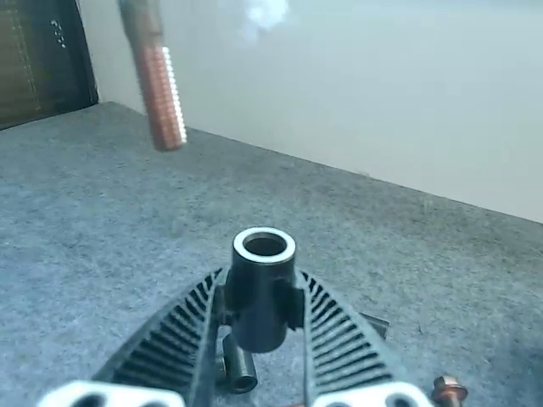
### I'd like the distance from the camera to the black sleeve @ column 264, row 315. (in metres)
0.112 metres

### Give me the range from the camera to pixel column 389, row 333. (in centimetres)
27.8 centimetres

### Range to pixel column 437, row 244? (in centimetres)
37.2 centimetres

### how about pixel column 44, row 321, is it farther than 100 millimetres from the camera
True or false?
True

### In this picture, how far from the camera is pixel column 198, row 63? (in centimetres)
56.6 centimetres

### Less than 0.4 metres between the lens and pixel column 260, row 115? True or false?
False

